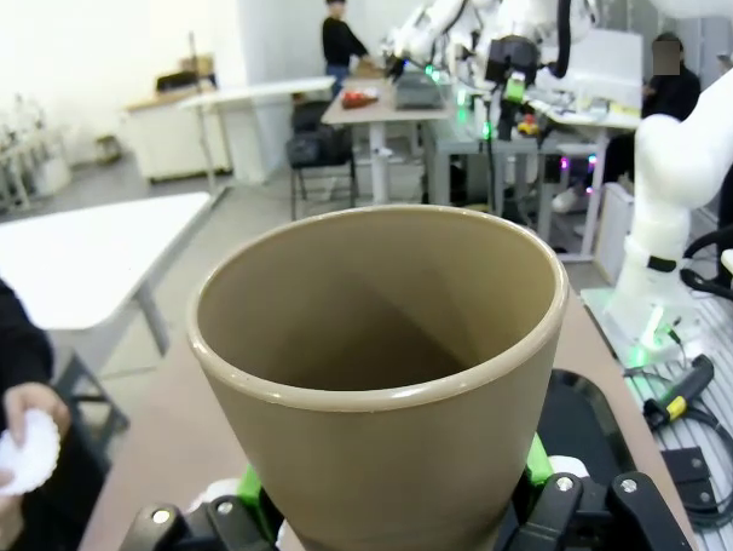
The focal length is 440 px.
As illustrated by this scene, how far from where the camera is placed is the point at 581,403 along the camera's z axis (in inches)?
17.49

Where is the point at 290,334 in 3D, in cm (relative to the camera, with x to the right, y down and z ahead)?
(-2.1, 1.7, 12.4)

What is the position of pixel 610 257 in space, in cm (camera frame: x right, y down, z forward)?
(124.8, -9.4, 202.5)

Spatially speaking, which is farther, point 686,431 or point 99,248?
point 99,248

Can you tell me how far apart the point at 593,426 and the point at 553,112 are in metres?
1.953

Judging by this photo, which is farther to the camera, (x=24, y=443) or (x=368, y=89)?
(x=368, y=89)

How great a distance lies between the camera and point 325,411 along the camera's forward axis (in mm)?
62

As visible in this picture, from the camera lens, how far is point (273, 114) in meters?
3.575

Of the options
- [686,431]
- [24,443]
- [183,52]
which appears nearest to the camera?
[24,443]

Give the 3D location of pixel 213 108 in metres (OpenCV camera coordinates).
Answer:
(-1.266, -1.385, 3.334)

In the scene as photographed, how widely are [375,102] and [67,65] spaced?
4.093 metres

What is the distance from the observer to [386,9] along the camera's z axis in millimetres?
3862

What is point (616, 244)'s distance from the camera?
1947 millimetres

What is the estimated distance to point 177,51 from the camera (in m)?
3.752

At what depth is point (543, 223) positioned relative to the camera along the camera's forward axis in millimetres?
2116

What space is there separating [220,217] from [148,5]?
8.591ft

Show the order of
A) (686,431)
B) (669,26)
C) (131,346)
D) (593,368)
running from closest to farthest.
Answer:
(593,368), (686,431), (131,346), (669,26)

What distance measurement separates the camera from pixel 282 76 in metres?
3.951

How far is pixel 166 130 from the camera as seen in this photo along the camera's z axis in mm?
3620

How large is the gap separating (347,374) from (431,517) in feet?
0.214

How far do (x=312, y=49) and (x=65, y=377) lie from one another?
391.4cm

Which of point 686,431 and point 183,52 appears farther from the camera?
point 183,52

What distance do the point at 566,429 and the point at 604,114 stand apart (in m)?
1.971
